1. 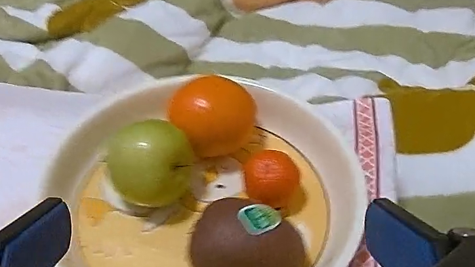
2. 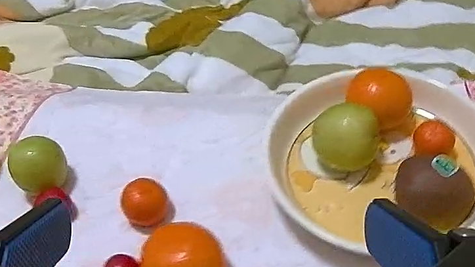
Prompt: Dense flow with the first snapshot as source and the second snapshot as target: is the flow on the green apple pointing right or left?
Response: Right.

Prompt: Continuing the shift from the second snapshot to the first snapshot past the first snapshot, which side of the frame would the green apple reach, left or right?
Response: Left.

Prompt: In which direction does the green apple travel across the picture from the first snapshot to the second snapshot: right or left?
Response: Right.

